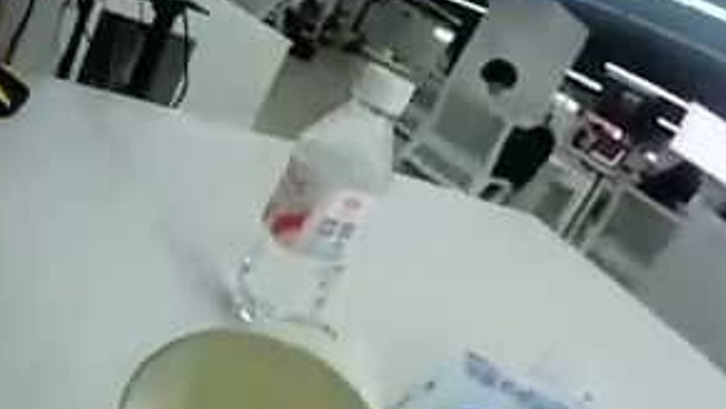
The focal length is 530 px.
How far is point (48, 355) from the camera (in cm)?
22.0
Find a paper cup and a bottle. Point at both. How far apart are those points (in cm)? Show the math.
Paper cup: pixel (220, 402), depth ~ 12.0 cm
Bottle: pixel (333, 188), depth ~ 29.3 cm
Gap across the image ~ 6.3 cm
Depth gap = 29.3 - 12.0 = 17.3 cm
Total distance = sqrt(gap across the image**2 + depth gap**2) = sqrt(6.3**2 + 17.3**2) = 18.4 cm
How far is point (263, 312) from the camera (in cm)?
33.4
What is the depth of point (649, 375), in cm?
61.6
